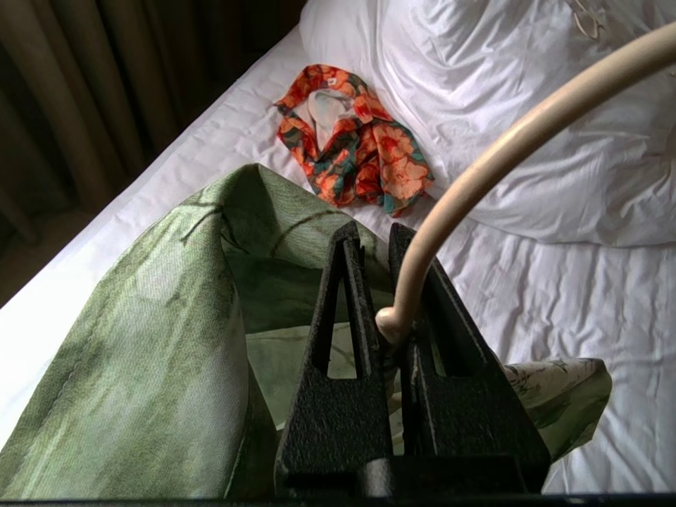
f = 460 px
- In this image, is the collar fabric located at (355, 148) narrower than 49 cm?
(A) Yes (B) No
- (A) Yes
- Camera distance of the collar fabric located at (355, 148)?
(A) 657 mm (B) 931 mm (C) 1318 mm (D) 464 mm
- (B) 931 mm
